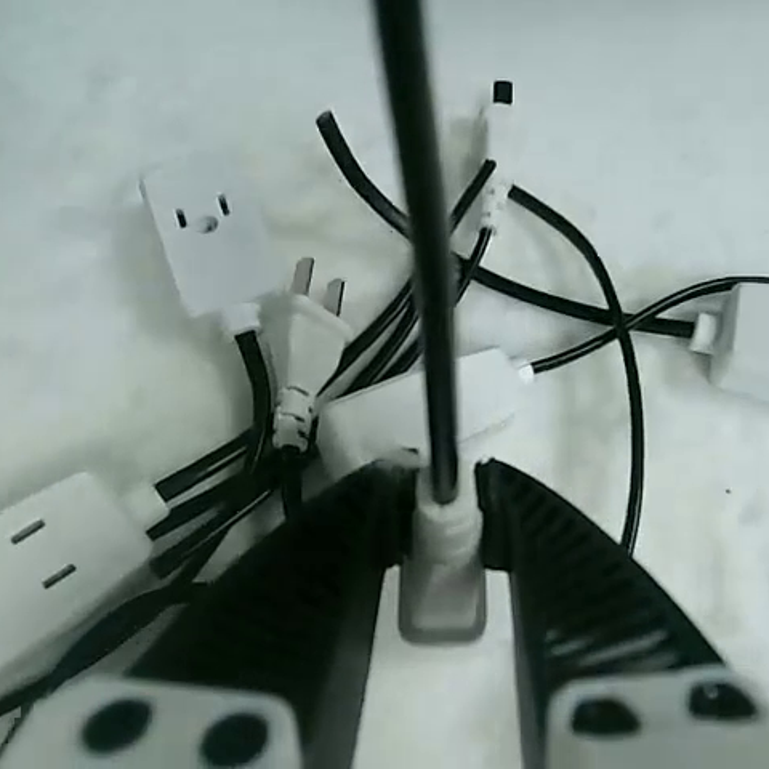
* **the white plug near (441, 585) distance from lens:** 12.1 cm
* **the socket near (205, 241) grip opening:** 2.8 cm
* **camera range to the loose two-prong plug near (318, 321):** 19.7 cm
